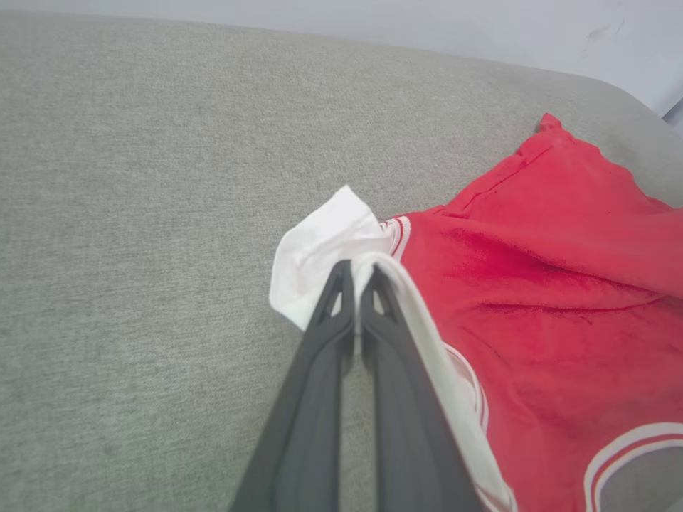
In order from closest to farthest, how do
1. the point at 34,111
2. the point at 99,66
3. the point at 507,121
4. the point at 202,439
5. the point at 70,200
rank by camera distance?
the point at 202,439 < the point at 70,200 < the point at 34,111 < the point at 99,66 < the point at 507,121

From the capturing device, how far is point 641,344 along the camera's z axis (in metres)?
0.229

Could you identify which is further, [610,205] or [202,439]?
[610,205]

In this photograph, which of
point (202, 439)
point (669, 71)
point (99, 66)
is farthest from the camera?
point (669, 71)

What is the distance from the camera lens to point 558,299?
0.225m

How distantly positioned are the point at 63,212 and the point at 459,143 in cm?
29.0

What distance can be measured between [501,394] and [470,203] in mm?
138

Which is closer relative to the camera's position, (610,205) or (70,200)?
(70,200)

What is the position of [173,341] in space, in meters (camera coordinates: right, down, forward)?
(-0.079, 0.040, 0.173)

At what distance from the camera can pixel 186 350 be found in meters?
0.173

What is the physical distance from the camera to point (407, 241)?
22.1cm

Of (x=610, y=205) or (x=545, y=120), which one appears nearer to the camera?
(x=610, y=205)

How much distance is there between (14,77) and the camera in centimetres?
25.1

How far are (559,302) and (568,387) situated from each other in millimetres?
55

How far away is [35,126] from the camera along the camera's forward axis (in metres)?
0.226

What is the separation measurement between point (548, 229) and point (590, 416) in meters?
0.135

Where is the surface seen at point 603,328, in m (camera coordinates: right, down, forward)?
(0.186, 0.052, 0.232)

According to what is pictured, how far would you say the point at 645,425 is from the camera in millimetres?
199

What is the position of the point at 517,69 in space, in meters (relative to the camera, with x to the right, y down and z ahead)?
(0.242, -0.259, 0.447)

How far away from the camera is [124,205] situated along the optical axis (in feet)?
0.674

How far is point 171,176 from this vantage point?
22.3 centimetres

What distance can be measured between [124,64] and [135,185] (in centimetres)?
13.9

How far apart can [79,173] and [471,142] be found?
29.7 cm
